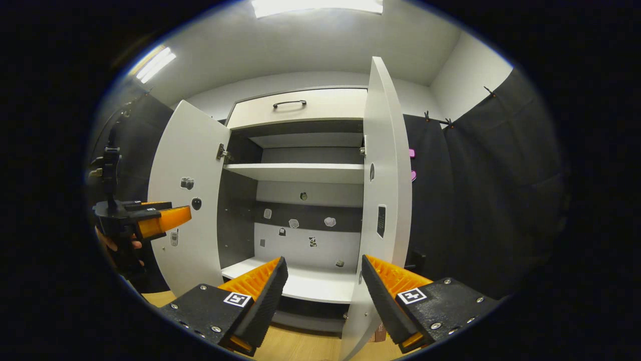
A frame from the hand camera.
Along the viewing direction, how far away is the point at column 288, row 296?
It's 45.6 cm away.
distance camera the point at column 405, row 159
About 14.2 cm.
Along the viewing direction, how far away is the point at column 289, row 195?
Around 76.2 cm.
Quick one: the point at column 337, row 65 or the point at column 198, row 120, which is farther out from the camera?
Farther: the point at column 337, row 65
